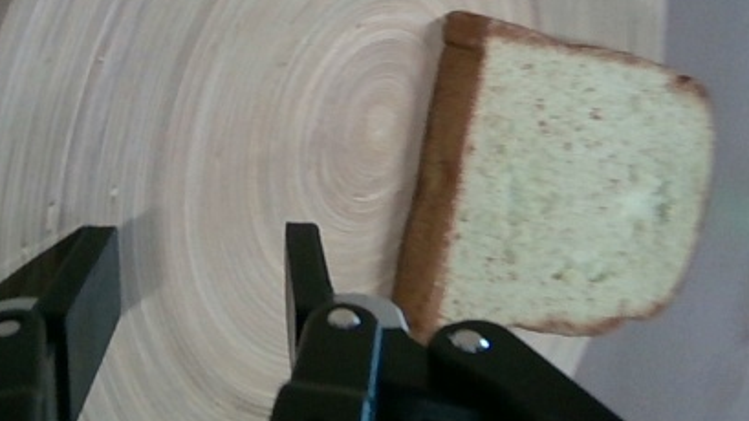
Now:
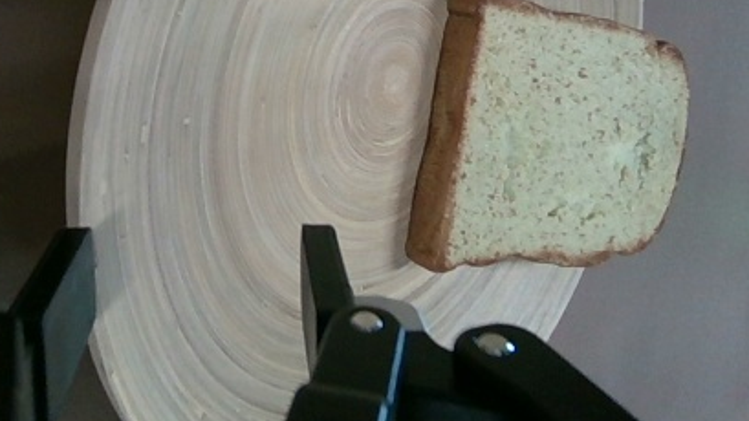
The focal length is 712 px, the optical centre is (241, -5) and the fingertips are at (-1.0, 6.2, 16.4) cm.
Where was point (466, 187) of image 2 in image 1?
[460, 249]
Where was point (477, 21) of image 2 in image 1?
[478, 55]
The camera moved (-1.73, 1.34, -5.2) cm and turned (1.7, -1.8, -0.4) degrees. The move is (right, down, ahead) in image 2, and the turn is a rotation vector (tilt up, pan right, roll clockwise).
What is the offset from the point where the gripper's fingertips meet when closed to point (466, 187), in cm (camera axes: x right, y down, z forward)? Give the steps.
Same point in image 1: (460, 249)
Lens distortion: small
Corrected for the turn = (460, 249) rotated by (-1.7, 1.8, 0.4) degrees = (485, 277)
Disparity in y = 277 - 187 = 90 px
Pixels from centre = 277 - (-5) = 282 px
Depth = (focal length * move down - pixels from centre * move ahead) / disparity = (712 * 1.34 - 282 * (-5.2)) / 90 = (954.08 - (-1466.4)) / 90 = 2420.48 / 90 = 26.9 cm
Right of the camera = (x - centre x) * depth / focal length = (466 - 241) * 26.9 / 712 = 8.5 cm
Down from the camera = (y - centre y) * depth / focal length = (187 - (-5)) * 26.9 / 712 = 7.3 cm
Offset = (right, down, depth) - fingertips = (8.5, 7.3, 26.9) - (-1.0, 6.2, 16.4) = (9.5, 1.1, 10.5) cm
Would closing now pinch that exact spot? no
